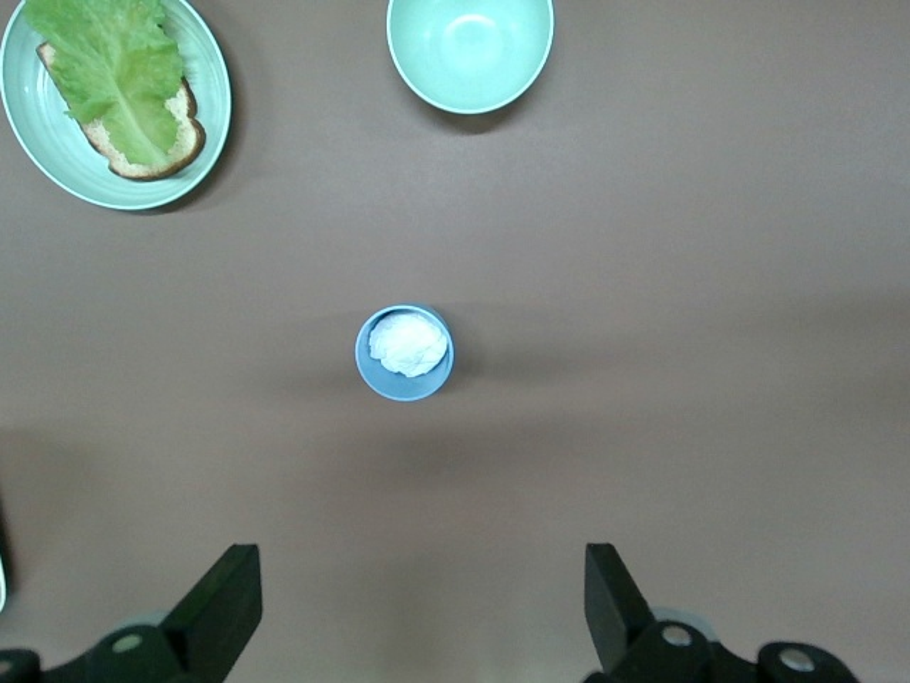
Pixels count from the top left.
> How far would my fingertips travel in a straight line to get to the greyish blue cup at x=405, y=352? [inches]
Around 13.7 inches, I'd say.
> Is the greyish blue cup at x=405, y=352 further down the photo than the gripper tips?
No.
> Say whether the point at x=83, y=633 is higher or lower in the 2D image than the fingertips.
The point at x=83, y=633 is lower in the 2D image.
